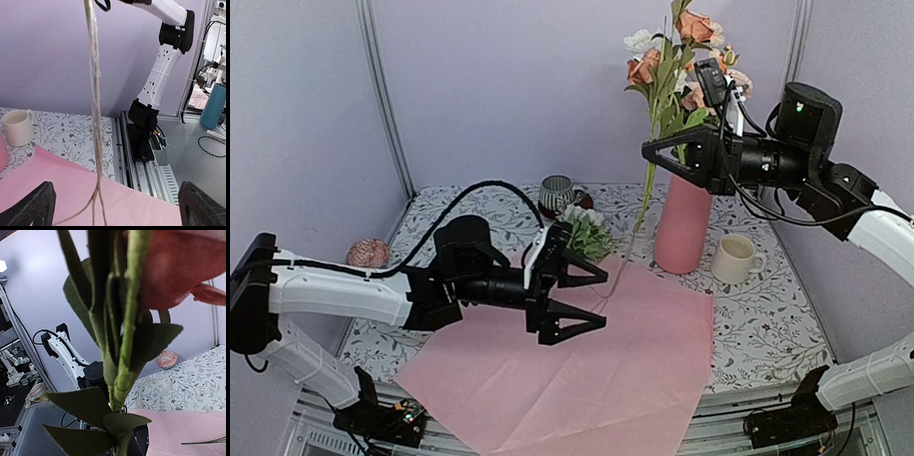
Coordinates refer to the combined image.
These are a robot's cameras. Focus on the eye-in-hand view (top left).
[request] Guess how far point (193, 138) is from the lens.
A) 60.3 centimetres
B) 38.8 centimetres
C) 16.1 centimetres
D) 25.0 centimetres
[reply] A
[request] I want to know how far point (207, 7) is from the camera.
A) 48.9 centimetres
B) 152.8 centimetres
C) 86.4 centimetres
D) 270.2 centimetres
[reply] A
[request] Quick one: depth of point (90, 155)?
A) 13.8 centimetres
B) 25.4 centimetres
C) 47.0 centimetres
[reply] C
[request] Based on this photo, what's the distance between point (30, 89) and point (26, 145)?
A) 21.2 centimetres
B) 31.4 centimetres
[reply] B
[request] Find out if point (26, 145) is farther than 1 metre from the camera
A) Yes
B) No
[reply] B
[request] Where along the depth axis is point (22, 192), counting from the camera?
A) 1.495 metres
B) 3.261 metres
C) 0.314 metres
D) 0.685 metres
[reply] C
